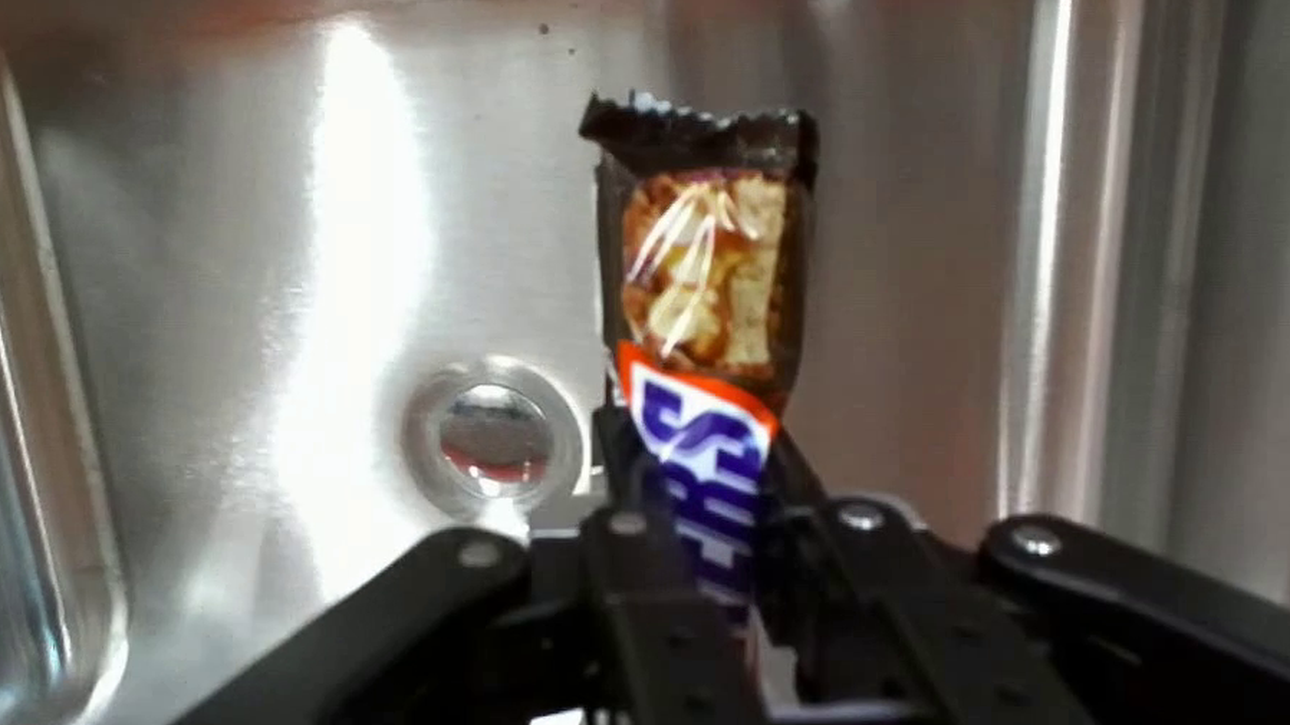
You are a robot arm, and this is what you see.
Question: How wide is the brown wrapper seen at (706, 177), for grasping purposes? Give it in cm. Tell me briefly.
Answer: Maybe 3.0 cm.

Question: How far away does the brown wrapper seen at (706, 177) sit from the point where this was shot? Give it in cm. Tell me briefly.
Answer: 14.7 cm from the camera.

